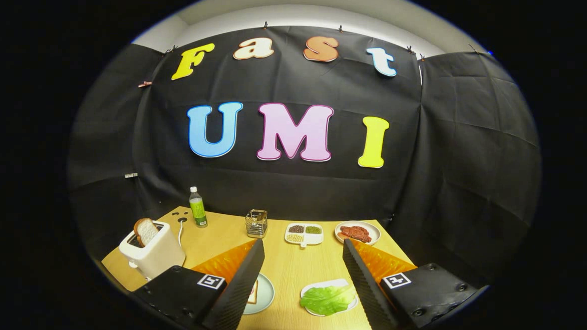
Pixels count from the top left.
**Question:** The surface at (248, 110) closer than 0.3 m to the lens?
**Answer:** No

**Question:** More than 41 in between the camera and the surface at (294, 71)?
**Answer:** No

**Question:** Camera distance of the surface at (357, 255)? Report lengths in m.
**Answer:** 0.097 m

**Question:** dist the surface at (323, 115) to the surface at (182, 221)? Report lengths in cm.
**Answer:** 93.2 cm

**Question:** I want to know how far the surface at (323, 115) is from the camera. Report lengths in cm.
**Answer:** 74.9 cm

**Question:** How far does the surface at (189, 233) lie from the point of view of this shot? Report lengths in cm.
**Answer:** 55.6 cm

